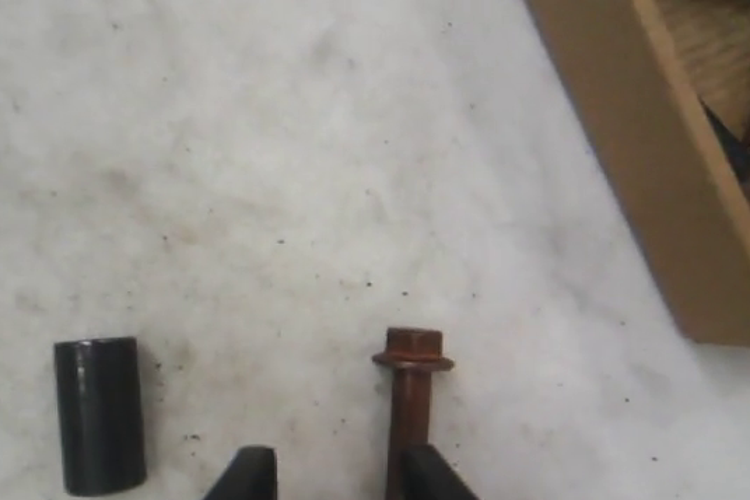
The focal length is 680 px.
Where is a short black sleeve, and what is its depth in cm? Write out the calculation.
Position in the image: (102, 415)
Endpoints: (94, 340), (106, 495)
Size in the image = √((106 - 94)² + (495 - 340)²) = 155 px
Physical size ≈ 3.4 cm
Depth = focal length × physical size / size in the image = 680 × 3.4 / 155 = 14.9 cm
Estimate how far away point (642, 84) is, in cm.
15.9
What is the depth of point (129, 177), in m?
0.166
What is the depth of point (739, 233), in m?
0.154
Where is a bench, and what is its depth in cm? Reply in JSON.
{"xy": [172, 168], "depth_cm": 16.8}
